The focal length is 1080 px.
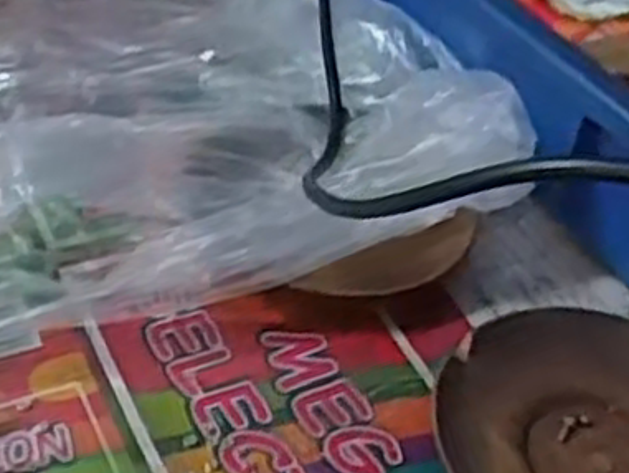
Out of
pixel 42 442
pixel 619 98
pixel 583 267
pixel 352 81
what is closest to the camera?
pixel 42 442

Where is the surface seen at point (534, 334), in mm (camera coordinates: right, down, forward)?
(79, 36, 396)

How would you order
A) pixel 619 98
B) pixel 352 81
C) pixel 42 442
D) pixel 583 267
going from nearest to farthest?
pixel 42 442, pixel 619 98, pixel 583 267, pixel 352 81

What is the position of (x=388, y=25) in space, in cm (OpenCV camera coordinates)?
(3.4, -9.6, 49.5)

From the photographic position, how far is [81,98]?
1.486 feet

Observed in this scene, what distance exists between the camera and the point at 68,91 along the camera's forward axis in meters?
0.45

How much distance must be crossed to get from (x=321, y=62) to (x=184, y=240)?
0.14m

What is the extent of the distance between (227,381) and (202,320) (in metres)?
0.03

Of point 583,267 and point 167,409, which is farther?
point 583,267

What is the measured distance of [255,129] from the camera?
1.525ft

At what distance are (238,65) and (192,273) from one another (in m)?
0.14

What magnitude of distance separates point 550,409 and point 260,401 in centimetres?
10.1

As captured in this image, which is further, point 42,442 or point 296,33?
point 296,33

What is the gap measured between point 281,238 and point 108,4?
0.661ft

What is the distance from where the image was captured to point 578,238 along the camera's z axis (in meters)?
0.46

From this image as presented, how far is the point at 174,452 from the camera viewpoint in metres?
0.35

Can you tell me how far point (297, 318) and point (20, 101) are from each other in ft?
0.48

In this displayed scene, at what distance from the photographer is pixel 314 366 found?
0.39 metres

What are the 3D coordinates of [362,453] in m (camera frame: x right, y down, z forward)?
(0.016, 0.073, 0.365)

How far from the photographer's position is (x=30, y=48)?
0.49 m

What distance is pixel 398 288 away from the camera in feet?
1.38

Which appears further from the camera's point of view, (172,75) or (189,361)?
(172,75)

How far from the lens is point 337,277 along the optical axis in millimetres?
418
